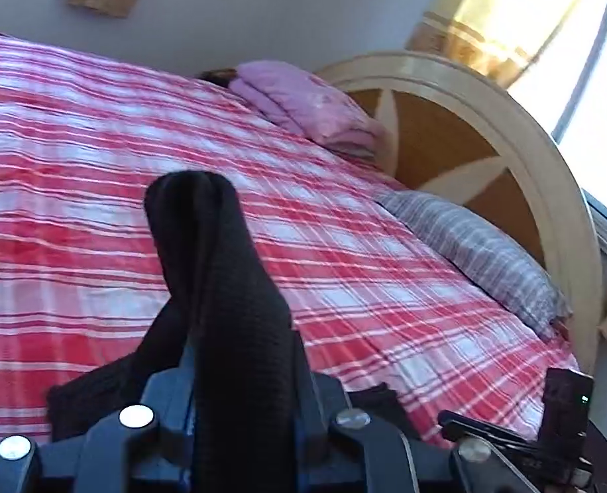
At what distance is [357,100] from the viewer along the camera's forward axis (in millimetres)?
1726

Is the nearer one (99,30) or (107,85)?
(107,85)

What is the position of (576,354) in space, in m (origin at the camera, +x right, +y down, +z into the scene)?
(0.835, 0.320, 0.991)

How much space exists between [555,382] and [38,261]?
54.9cm

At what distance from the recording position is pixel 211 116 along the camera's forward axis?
109.8 cm

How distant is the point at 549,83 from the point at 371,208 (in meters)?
0.909

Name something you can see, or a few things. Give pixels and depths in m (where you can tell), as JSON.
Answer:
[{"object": "wooden headboard", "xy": [477, 143], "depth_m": 1.316}, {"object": "pants", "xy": [219, 275]}, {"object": "grey striped pillow", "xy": [477, 249], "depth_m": 0.996}, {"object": "folded pink blanket", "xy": [311, 103], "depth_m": 1.368}]

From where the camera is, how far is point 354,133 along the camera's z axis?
1.415 m

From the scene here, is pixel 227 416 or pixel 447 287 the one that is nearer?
pixel 227 416

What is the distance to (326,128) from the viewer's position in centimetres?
133.3

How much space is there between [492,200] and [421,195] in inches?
12.60

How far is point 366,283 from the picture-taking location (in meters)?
0.681

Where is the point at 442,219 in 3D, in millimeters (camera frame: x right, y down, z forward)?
(386, -71, 1074)

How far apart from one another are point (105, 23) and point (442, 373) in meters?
2.182

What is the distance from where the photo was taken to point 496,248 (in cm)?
99.2

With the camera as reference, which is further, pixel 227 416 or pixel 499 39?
pixel 499 39

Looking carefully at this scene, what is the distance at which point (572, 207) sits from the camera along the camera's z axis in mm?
1050

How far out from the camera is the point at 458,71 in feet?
4.475
